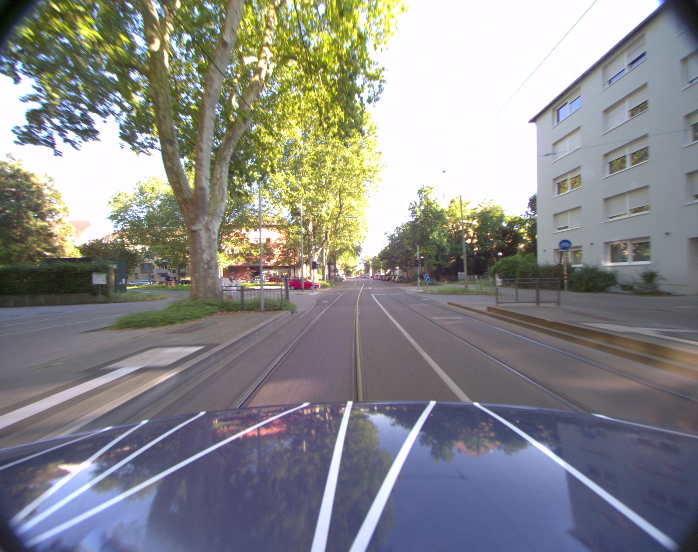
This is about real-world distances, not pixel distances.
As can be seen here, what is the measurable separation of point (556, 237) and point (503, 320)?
17.1 metres

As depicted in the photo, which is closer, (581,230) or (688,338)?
(688,338)

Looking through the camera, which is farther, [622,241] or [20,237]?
[20,237]

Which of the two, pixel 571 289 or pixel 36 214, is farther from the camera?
pixel 36 214

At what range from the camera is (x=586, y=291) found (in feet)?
50.5

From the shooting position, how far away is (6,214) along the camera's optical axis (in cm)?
2637

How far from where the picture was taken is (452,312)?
10378mm

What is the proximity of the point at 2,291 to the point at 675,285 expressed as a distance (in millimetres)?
39791

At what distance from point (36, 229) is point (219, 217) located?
3572cm

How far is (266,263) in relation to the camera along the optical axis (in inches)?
2677

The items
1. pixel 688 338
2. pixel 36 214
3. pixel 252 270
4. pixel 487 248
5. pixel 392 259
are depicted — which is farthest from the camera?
pixel 252 270

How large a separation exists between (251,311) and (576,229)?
22280mm

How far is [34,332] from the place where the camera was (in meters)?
8.05

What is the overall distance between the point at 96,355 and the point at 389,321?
748 centimetres

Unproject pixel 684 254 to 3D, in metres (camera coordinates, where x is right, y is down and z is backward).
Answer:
(16.36, -1.20, -11.99)

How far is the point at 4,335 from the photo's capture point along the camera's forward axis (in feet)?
25.0

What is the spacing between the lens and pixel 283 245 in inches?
2390

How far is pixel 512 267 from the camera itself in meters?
24.2

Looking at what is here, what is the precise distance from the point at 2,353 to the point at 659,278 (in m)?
25.6

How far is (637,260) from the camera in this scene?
14.5m

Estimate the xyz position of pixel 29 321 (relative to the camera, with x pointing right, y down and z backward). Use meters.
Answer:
(-12.81, 1.70, -9.79)

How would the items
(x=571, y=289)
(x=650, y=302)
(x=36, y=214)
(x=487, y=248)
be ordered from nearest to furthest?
1. (x=650, y=302)
2. (x=571, y=289)
3. (x=36, y=214)
4. (x=487, y=248)

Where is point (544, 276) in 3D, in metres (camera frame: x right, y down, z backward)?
(14.86, -0.18, -18.71)
